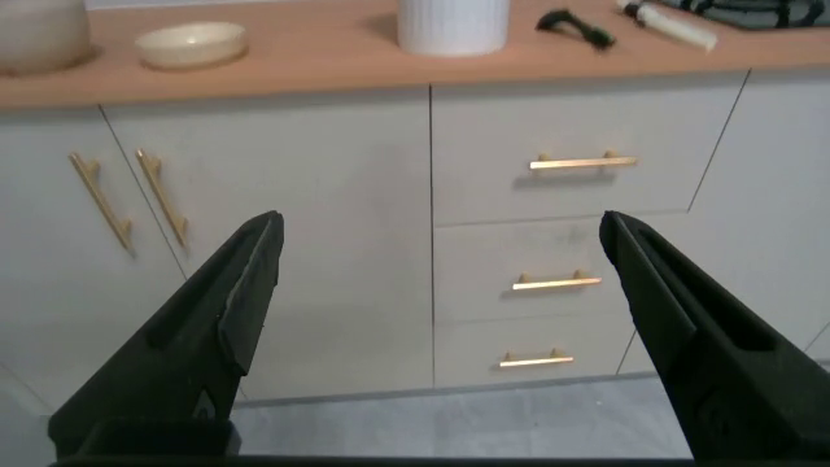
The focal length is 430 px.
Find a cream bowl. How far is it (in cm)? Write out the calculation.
Pixel: (214, 47)
Edge pixels: (138, 51), (245, 39)
Span in the image = √((245 - 138)² + (51 - 39)²) = 108 px
True span ≈ 11.7 cm
Depth = focal length × true span / span in the image = 430 × 11.7 / 108 = 46.6 cm
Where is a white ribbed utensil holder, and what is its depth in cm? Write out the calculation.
Pixel: (448, 27)
Edge pixels: (398, 28), (507, 28)
Span in the image = 507 - 398 = 109 px
True span ≈ 12.6 cm
Depth = focal length × true span / span in the image = 430 × 12.6 / 109 = 49.7 cm
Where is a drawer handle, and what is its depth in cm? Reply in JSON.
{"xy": [612, 160], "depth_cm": 53.5}
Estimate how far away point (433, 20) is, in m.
0.465
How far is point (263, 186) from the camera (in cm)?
54.5
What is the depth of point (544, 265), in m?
0.651
